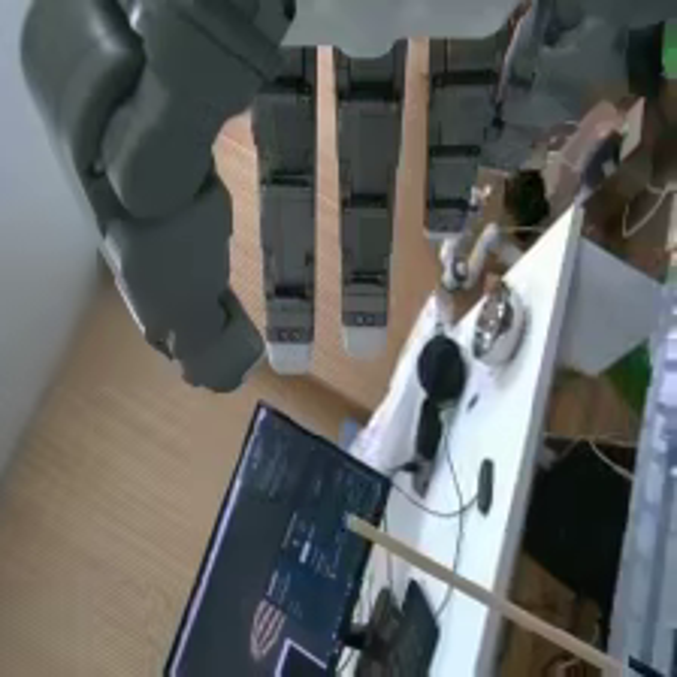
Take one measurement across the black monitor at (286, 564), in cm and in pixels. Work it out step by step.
True size ≈ 31.9 cm
Endpoints: (213, 539), (359, 590)
Size in pixels = √((359 - 213)² + (590 - 539)²) = 155 px
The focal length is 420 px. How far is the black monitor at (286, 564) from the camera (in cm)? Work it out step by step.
Distance from the camera = focal length × true size / size in pixels = 420 × 31.9 / 155 = 86.4 cm
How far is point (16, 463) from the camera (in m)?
2.40
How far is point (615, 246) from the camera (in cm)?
201.6
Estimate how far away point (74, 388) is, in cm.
250.1
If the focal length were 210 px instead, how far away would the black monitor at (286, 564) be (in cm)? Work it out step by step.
Distance from the camera = focal length × true size / size in pixels = 210 × 31.9 / 155 = 43.2 cm
